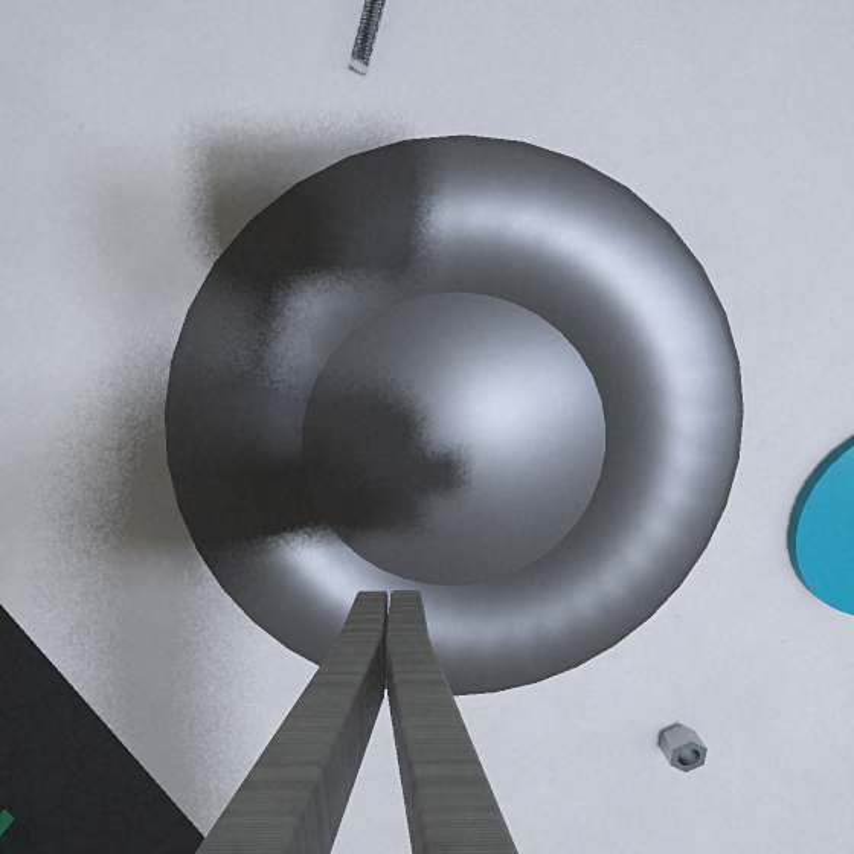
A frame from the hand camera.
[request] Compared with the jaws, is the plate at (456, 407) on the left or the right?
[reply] right
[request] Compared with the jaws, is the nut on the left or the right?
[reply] right
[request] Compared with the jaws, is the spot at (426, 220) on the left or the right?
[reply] right
